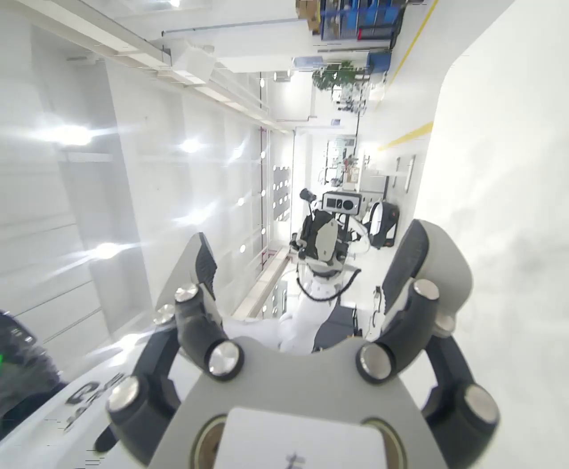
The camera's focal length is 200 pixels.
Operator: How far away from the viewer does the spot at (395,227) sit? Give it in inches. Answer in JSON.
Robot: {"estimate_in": 115.9}
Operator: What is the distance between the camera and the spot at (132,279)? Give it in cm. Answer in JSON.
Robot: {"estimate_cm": 446.9}
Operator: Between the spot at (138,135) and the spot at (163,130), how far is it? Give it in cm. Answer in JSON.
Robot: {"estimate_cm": 55.1}
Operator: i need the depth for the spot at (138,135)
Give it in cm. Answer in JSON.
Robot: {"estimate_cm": 422.9}
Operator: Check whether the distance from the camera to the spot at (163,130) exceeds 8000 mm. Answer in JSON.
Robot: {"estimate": false}
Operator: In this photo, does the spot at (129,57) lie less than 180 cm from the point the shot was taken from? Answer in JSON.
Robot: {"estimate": false}
